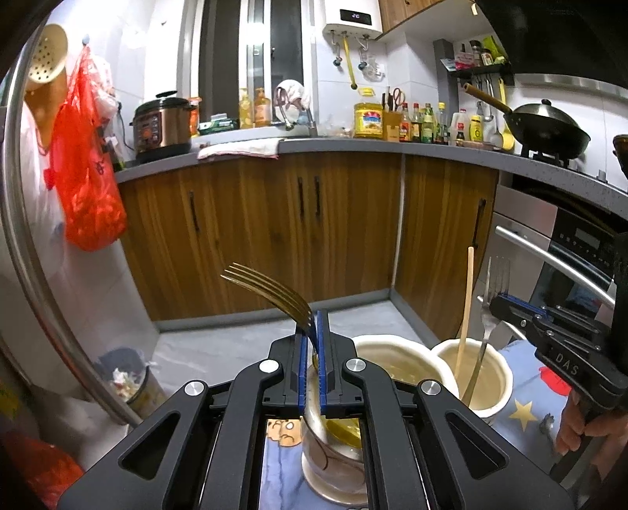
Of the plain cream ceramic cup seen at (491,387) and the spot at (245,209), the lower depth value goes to the plain cream ceramic cup seen at (491,387).
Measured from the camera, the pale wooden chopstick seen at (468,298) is 0.173 metres away.
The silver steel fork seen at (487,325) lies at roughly 0.163 metres from the camera.
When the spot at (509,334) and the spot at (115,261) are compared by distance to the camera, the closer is the spot at (509,334).
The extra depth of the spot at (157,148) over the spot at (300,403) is 0.663 metres.
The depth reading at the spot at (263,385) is 0.071 metres.
